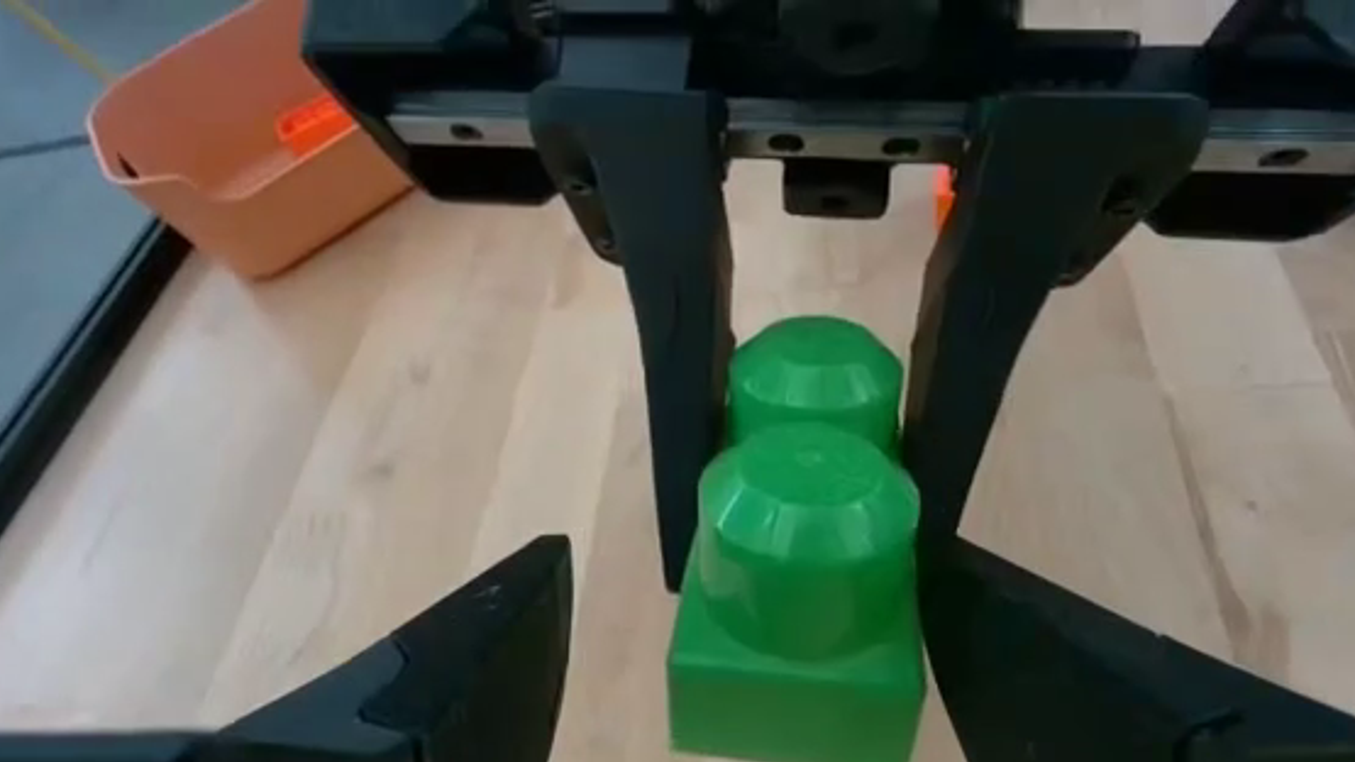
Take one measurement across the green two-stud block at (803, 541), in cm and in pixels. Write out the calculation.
True size ≈ 2.6 cm
Edges: (696, 526), (916, 557)
Apparent size = sqrt((916 - 696)^2 + (557 - 526)^2) = 222 px
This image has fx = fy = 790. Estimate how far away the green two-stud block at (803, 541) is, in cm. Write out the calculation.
Depth = focal length * true size / apparent size = 790 * 2.6 / 222 = 9.3 cm
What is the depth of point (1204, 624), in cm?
20.8
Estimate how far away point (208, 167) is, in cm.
46.9
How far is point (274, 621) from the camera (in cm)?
29.2
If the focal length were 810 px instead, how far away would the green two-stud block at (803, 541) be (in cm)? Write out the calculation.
Depth = focal length * true size / apparent size = 810 * 2.6 / 222 = 9.5 cm
